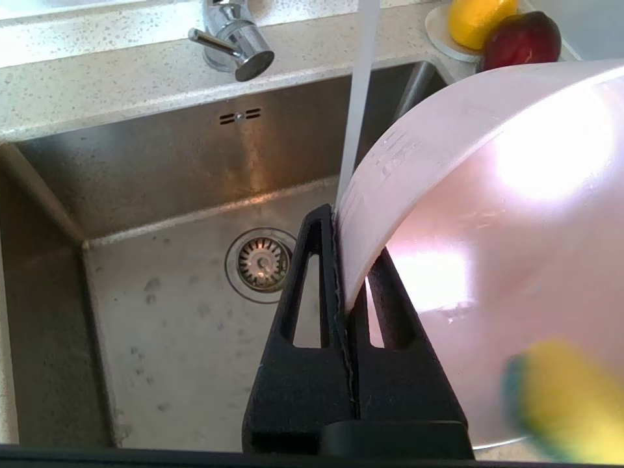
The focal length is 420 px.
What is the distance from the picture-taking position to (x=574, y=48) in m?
0.53

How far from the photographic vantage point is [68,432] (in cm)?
35.8

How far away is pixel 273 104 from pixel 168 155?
13.3cm

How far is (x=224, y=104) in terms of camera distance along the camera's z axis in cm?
45.1

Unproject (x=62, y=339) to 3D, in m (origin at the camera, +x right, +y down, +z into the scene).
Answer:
(-0.251, 0.107, 0.411)

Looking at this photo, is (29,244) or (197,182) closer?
(29,244)

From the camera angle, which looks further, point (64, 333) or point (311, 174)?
point (311, 174)

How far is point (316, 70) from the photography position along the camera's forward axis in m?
0.47

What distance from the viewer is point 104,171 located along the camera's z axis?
17.88 inches

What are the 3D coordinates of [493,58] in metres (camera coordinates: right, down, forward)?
(0.192, -0.185, 0.454)

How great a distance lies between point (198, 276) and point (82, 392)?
0.20 m

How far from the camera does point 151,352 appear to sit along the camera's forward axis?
0.52 meters

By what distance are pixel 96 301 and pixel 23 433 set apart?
25.1 centimetres

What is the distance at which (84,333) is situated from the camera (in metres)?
0.47

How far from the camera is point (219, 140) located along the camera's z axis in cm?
48.8

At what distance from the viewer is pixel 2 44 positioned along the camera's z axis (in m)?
0.41

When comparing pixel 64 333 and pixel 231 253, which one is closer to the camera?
pixel 64 333

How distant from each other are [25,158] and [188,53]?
206 millimetres

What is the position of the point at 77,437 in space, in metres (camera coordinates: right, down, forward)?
(-0.215, 0.187, 0.372)

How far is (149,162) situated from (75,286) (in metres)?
0.17

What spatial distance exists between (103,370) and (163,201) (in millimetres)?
217
